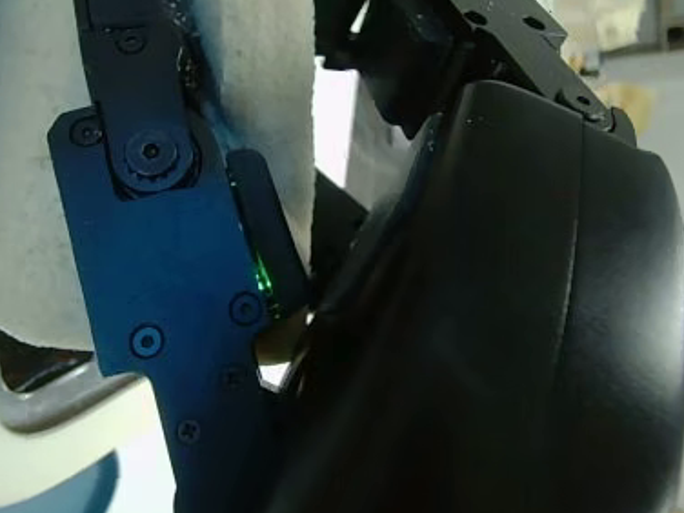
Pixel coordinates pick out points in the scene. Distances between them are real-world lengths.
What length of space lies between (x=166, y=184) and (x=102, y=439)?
4.56 inches

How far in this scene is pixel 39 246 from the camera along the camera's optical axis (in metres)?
0.107

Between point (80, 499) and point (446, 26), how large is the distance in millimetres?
350

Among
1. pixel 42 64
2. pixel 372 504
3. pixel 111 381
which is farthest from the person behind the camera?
pixel 111 381

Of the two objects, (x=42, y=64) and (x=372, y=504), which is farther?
(x=42, y=64)

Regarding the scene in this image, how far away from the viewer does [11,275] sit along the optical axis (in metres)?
0.111

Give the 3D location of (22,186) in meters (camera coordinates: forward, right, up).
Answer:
(0.106, -0.065, 0.014)

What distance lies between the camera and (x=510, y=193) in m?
0.069

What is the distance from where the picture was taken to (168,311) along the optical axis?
0.072m

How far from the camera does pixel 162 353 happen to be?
72 mm

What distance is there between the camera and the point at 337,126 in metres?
0.534

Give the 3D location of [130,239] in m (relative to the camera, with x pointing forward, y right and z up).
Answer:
(0.072, -0.029, 0.002)

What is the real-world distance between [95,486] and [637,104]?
2.126m

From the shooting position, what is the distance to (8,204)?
0.108 m

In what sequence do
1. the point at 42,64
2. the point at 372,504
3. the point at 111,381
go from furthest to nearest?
the point at 111,381 → the point at 42,64 → the point at 372,504

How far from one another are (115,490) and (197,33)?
1.151 ft

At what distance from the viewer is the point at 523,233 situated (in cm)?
6.7

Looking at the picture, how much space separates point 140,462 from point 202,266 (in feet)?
1.147

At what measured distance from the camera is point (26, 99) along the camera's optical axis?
4.08 inches

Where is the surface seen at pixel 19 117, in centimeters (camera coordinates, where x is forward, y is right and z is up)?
(10.5, -6.6, 2.8)

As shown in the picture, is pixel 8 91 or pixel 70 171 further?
pixel 8 91

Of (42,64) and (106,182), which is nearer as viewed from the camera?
(106,182)

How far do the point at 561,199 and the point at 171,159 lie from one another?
5.1 cm
